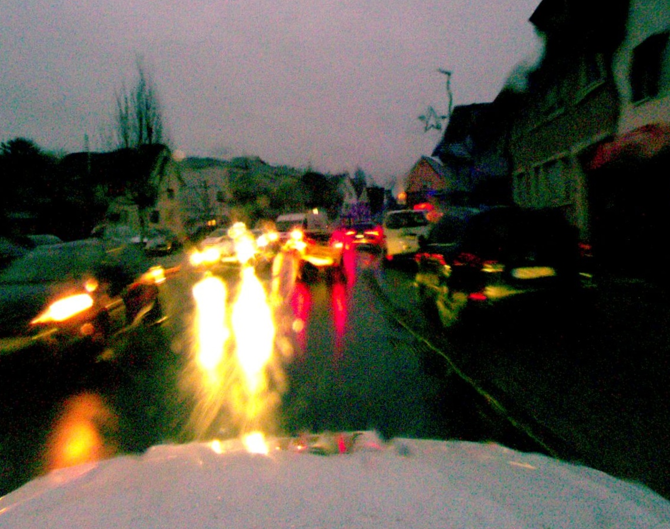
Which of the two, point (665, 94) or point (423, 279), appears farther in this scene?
point (665, 94)

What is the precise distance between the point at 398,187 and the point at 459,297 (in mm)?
28386

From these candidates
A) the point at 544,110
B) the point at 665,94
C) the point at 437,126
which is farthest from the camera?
the point at 437,126

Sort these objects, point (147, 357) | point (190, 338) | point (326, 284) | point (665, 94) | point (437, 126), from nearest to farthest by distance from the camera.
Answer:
point (147, 357), point (190, 338), point (665, 94), point (326, 284), point (437, 126)

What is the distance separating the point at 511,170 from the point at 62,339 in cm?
2308

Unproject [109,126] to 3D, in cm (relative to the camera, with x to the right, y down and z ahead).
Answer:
(-852, -513, 2077)

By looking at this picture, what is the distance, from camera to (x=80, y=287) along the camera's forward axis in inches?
268

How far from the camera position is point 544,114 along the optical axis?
21.0 meters

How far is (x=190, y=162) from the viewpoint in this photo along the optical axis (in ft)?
224

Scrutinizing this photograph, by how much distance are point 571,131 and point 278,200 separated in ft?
207

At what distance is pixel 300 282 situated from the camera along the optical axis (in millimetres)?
17644

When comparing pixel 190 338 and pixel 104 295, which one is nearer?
pixel 104 295

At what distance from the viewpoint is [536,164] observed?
2204cm

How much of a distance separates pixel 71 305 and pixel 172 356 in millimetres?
1306

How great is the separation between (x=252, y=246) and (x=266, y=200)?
59939 millimetres

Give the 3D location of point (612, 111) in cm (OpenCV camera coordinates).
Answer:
(710, -393, 1468)

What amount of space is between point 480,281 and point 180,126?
17816 millimetres

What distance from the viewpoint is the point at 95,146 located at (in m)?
21.0

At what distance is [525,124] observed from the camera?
2322cm

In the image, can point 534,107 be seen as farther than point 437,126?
No

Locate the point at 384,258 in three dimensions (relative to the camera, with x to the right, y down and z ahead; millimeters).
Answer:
(1657, -246, 19610)

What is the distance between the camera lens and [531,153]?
2257 centimetres

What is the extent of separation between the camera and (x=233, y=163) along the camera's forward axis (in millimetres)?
70933
